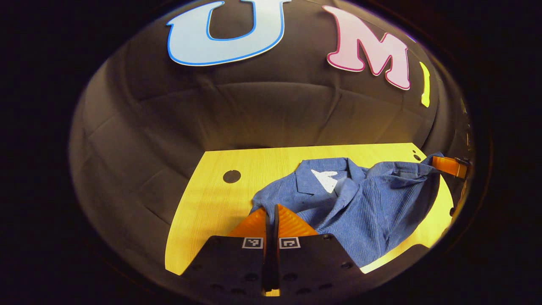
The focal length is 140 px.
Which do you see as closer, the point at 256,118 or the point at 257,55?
the point at 257,55

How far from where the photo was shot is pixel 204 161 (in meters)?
0.465

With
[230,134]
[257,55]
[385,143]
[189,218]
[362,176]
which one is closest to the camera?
[257,55]

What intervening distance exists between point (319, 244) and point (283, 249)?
22 millimetres

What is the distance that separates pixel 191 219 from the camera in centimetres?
27.5

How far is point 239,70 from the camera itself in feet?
0.839

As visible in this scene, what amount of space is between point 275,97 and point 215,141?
0.273 meters

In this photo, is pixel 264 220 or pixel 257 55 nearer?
pixel 264 220

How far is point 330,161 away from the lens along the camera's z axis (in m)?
0.411

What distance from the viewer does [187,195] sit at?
345mm

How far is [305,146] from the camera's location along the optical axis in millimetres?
509

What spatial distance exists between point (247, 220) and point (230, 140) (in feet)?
1.295

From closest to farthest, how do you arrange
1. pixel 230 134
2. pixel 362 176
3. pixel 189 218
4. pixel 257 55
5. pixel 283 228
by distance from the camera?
pixel 283 228 → pixel 257 55 → pixel 189 218 → pixel 362 176 → pixel 230 134

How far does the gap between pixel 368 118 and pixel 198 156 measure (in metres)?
0.690

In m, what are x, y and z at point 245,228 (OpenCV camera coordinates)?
(-0.020, 0.065, 0.092)

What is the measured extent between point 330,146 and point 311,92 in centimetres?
27.1

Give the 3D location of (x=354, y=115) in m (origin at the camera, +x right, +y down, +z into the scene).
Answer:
(0.288, -0.161, 0.383)

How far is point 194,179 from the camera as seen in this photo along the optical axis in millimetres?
396

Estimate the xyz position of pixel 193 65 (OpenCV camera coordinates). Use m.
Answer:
(-0.188, -0.250, 0.214)

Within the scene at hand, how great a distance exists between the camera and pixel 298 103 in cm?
35.1

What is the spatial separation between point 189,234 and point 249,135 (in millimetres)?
390

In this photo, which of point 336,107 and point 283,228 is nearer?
point 283,228

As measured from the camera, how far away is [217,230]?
259 millimetres
